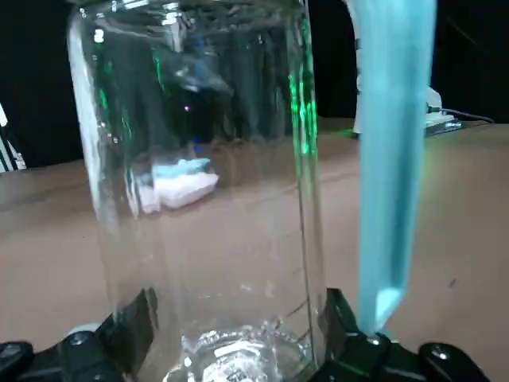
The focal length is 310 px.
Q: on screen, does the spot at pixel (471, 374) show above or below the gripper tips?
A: Below
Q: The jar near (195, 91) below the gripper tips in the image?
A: No
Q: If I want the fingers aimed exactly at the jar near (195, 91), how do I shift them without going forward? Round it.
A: Left 1cm; up 9cm
